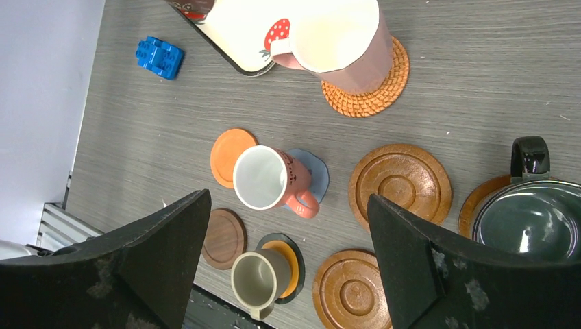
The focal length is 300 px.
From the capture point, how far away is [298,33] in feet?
0.91

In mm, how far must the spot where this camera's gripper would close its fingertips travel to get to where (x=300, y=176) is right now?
181

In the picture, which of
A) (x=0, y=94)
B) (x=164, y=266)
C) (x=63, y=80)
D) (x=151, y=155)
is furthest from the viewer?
(x=63, y=80)

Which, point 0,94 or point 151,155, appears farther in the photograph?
point 0,94

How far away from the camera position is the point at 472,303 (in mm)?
63

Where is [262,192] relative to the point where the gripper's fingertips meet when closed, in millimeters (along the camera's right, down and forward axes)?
(-31, 14, 190)

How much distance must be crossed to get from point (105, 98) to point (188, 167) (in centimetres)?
29.7

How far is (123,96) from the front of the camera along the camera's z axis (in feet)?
1.94

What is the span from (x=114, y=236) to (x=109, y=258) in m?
0.02

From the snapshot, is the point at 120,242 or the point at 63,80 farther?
the point at 63,80

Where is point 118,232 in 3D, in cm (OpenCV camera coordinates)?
(-5.4, 2.1, 9.2)

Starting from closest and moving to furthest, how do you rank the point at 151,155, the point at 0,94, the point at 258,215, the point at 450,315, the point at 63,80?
the point at 450,315
the point at 258,215
the point at 151,155
the point at 0,94
the point at 63,80

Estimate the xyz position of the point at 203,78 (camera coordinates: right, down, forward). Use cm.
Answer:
(-14.7, -14.4, 49.0)

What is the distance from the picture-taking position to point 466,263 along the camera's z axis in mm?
66

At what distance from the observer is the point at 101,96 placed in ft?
2.06

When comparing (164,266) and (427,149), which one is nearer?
(164,266)

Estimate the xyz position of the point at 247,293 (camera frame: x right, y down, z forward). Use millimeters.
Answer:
(-55, 159, 366)

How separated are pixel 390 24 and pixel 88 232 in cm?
67.7

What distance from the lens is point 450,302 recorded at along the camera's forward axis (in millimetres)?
72

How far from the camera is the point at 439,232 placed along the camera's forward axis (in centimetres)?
9.2

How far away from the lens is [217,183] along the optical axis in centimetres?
46.1

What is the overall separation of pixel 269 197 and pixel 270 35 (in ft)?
0.80

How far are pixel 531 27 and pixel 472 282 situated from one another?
0.34 meters

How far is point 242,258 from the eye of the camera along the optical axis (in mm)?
360

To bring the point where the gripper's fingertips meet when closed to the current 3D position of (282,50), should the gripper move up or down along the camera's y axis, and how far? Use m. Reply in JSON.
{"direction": "up", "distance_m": 0.132}

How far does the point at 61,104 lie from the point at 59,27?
0.565 feet

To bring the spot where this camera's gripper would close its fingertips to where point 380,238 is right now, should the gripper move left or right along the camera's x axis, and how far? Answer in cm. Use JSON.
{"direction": "right", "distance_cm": 4.1}
